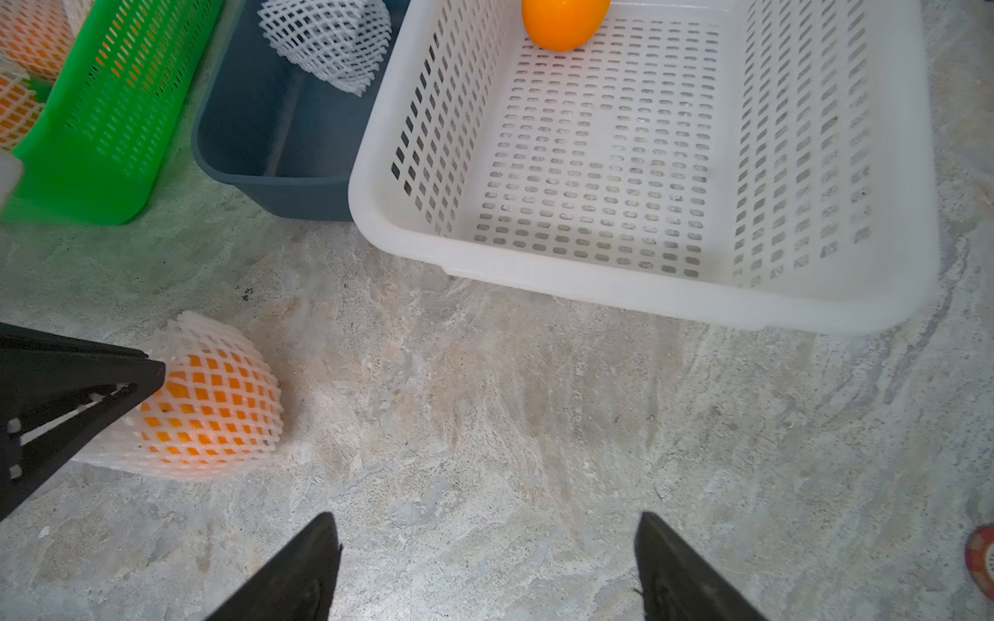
- Compared with panning right, does panning the camera left carry more or less chance of the white basket at 691,169 blocking the middle of the view?
- less
- Because of the white basket at 691,169, which side of the frame is the risky lane, left or right?
- right
- Swiping the orange at 560,22 away from the gripper: left or right, from the camera's view?
- right
